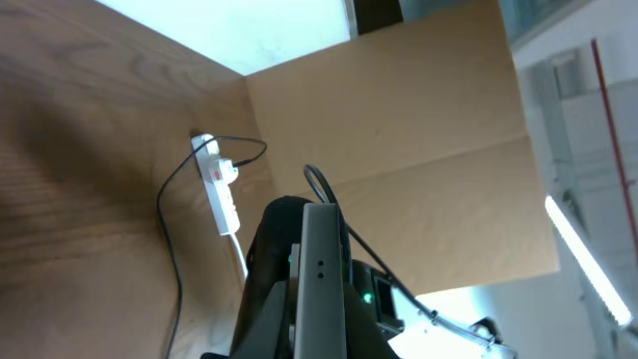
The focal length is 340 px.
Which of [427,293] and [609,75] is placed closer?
[427,293]

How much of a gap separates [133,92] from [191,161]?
169 mm

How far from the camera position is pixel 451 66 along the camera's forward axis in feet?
3.194

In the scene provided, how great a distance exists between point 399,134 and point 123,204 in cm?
77.8

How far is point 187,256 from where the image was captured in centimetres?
57.5

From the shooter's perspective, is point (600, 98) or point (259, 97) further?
point (600, 98)

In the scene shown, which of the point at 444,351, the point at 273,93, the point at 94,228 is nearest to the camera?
the point at 444,351

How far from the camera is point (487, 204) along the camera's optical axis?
98.5 centimetres

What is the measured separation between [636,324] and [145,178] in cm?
377.6

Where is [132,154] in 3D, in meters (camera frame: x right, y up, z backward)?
(-0.279, 0.037, -0.508)

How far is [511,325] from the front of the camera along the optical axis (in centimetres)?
321.2

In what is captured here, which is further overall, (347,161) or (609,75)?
(609,75)

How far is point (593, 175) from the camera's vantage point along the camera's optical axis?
8.902 ft

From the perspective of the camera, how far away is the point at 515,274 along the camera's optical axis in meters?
0.987

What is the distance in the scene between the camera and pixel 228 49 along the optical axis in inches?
34.05

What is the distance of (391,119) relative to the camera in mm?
1025

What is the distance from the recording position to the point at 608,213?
271.3cm

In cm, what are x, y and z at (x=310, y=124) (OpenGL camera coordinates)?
(-2.7, 17.6, -108.5)

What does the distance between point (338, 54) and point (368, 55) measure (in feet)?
0.308

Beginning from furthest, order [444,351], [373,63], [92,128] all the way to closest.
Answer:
[373,63] → [92,128] → [444,351]

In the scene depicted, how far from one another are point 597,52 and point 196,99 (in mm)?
3201

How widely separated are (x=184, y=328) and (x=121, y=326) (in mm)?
126

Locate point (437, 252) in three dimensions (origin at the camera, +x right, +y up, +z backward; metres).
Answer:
(0.365, -0.223, -1.027)
